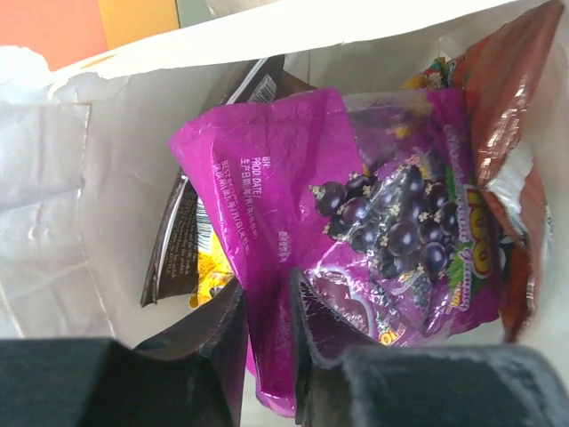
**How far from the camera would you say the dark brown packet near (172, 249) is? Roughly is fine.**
Relative to the camera, the dark brown packet near (172, 249) sits at a depth of 20 centimetres.

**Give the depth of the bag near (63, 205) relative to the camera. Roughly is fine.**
The bag near (63, 205) lies at roughly 15 centimetres from the camera.

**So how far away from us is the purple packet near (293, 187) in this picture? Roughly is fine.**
Relative to the camera, the purple packet near (293, 187) sits at a depth of 13 centimetres.

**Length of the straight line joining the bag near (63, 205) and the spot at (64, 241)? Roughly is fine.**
The bag near (63, 205) and the spot at (64, 241) sit about 2 centimetres from each other.

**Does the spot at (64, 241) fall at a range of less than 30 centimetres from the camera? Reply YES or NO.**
YES

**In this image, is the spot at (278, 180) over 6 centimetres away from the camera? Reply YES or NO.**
YES

